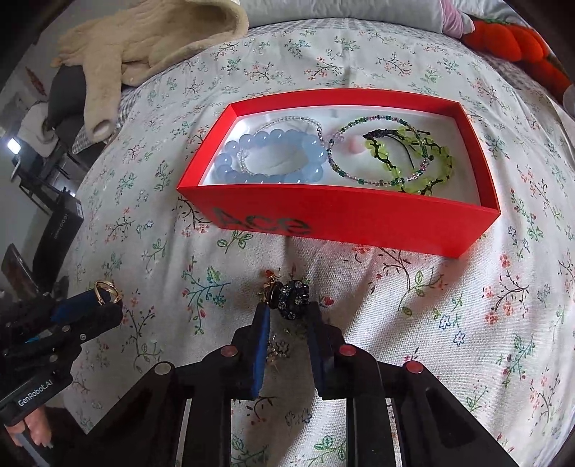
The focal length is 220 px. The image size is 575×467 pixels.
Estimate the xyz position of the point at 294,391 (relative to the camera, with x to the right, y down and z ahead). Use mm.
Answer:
(4, 78, 108)

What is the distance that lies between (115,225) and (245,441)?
260 mm

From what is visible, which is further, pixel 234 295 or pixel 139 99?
pixel 139 99

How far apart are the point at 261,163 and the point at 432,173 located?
4.19 inches

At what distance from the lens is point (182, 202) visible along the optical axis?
0.606ft

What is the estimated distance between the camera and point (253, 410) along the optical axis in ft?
0.371

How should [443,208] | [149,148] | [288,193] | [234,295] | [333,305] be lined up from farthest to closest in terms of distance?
[149,148] > [234,295] > [333,305] > [288,193] > [443,208]

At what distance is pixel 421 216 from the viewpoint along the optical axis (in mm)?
87

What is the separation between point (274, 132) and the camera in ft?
0.465

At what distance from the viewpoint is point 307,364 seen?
11.4 centimetres

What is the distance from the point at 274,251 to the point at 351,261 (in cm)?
5.4

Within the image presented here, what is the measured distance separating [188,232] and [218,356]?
0.408ft

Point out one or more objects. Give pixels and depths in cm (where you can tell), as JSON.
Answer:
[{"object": "green bead bracelet", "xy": [413, 162]}, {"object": "dark beaded ring", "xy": [294, 300]}, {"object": "small gold-toned charm", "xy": [270, 282], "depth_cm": 14.5}, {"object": "blue bead bracelet", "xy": [273, 158]}, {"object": "orange plush toy", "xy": [510, 36]}, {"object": "small pale trinket", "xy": [279, 348], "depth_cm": 12.8}]

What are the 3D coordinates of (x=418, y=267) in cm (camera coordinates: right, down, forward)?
(7.9, 0.9, 11.7)

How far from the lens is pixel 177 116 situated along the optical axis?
270 millimetres

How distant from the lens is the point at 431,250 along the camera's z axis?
4.52 inches

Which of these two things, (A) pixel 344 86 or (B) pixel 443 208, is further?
(A) pixel 344 86

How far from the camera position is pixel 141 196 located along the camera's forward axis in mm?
212
